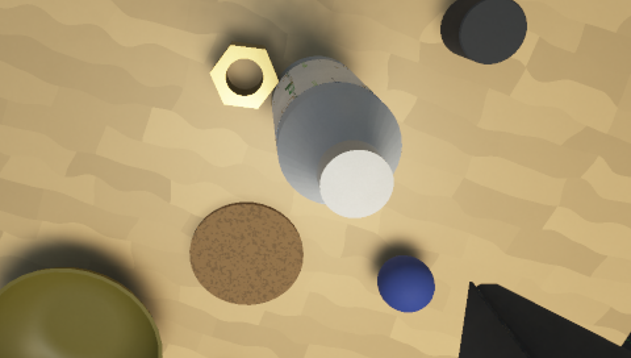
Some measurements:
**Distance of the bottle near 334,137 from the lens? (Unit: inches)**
8.8 in

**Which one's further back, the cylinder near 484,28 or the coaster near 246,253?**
the coaster

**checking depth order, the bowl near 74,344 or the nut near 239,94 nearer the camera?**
the nut

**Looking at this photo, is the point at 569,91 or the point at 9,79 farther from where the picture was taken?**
the point at 569,91

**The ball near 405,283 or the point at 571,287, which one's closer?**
the ball near 405,283

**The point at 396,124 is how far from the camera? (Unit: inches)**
9.8 in

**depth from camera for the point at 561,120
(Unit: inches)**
14.7 in

